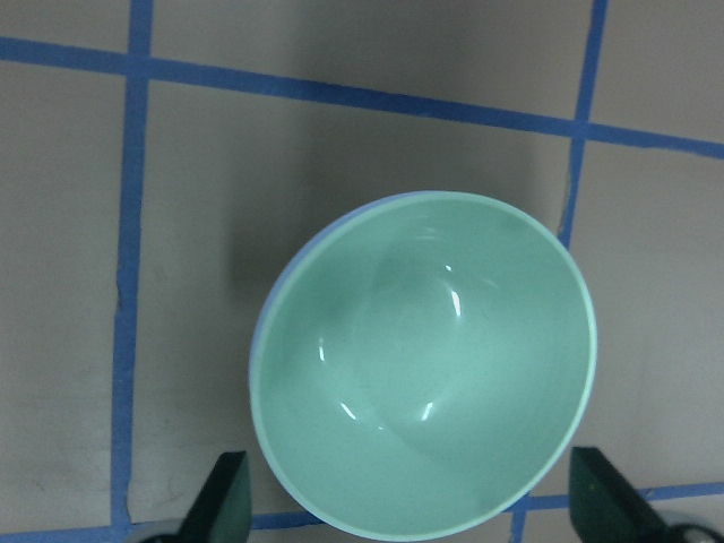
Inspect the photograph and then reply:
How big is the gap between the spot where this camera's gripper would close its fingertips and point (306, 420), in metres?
0.10

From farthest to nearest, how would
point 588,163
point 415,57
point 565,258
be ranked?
point 588,163
point 415,57
point 565,258

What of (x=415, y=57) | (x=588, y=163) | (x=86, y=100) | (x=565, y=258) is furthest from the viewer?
(x=588, y=163)

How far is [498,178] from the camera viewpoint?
30.4 centimetres

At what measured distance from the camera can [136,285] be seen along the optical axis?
26.6cm

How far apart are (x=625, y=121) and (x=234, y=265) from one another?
0.24m

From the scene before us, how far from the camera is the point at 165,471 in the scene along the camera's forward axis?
285mm

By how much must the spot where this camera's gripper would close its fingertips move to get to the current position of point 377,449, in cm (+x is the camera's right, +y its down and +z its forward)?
(-0.6, 3.3, 11.0)

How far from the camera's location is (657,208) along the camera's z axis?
0.33 m

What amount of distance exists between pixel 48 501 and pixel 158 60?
0.23 m

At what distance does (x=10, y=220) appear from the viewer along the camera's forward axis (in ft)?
0.82

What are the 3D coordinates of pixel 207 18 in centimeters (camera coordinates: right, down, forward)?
(-7.7, -12.4, 25.5)

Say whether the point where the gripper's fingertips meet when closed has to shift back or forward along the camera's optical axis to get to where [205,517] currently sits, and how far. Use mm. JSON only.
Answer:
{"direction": "back", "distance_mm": 47}

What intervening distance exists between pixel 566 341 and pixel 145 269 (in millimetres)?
209

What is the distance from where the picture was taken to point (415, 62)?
0.28 m

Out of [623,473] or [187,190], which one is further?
[623,473]

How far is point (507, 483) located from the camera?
9.58 inches

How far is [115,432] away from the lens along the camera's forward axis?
0.28 m

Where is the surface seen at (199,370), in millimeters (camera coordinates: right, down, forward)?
(-88, 52, 280)

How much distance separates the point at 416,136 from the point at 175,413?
0.653 feet

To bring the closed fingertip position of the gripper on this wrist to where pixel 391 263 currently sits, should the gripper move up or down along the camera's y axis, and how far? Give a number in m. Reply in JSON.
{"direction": "up", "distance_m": 0.063}

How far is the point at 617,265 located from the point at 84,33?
321 mm

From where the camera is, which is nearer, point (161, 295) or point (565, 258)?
point (565, 258)

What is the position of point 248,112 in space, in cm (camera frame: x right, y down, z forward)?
(-5.9, -8.2, 26.6)

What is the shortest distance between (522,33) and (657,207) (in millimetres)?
139

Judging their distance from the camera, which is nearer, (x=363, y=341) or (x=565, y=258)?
(x=565, y=258)

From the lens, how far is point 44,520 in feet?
0.90
